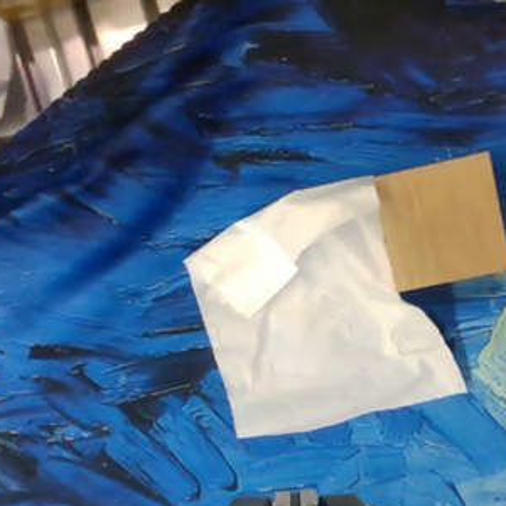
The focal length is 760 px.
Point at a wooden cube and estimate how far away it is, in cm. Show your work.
Location: (441, 220)
Opposite edges: (430, 164), (454, 280)
Size in the image = sqrt((454 - 430)^2 + (280 - 164)^2) = 118 px
Actual size: about 5.9 cm
Distance = focal length * actual size / size in the image = 760 * 5.9 / 118 = 38.0 cm
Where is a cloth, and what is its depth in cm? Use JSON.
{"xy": [17, 338], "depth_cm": 46.3}
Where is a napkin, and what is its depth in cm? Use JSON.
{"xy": [312, 321], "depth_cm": 43.6}
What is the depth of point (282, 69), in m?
0.429
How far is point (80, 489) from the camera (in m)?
0.474
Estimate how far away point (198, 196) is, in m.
0.442
